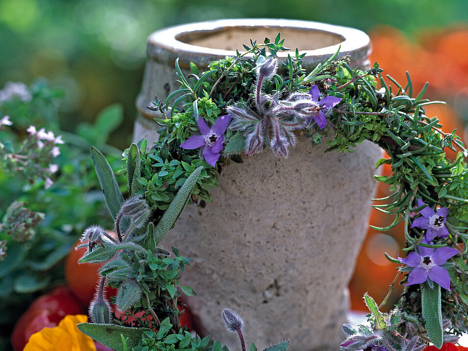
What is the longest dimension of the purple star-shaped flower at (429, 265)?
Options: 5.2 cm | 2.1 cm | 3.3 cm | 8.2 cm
3.3 cm
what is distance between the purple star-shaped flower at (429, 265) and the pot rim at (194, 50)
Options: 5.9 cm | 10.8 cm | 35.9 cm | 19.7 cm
19.7 cm
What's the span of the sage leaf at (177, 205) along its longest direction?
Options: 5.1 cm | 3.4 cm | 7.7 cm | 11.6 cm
5.1 cm
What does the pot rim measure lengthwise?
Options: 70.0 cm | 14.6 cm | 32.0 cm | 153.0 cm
14.6 cm
